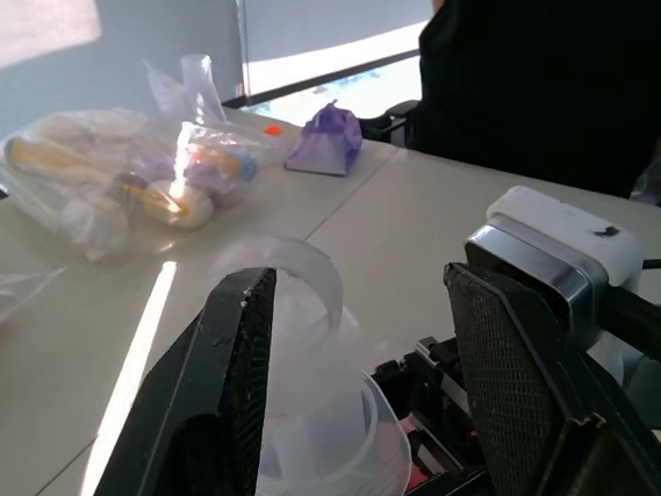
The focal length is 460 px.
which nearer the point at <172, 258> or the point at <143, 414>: the point at <143, 414>
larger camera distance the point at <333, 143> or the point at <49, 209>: the point at <333, 143>
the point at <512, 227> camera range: 145mm
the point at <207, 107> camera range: 674mm
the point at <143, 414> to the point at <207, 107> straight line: 675mm
